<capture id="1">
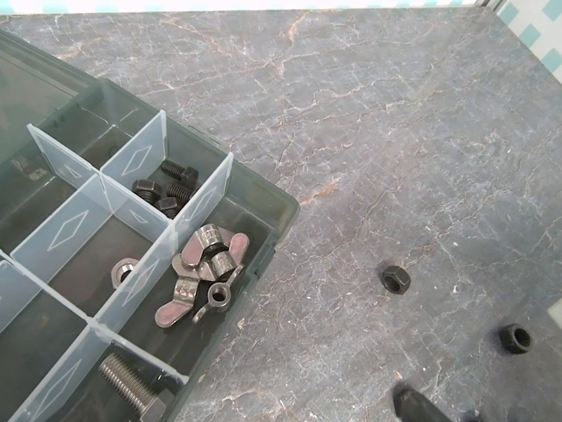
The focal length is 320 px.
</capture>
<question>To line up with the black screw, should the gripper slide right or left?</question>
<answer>Left.</answer>
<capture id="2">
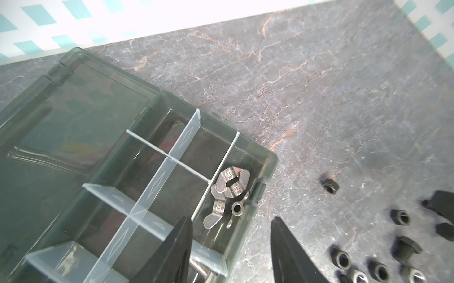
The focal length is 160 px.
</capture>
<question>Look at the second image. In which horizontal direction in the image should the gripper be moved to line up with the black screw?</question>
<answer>Right.</answer>
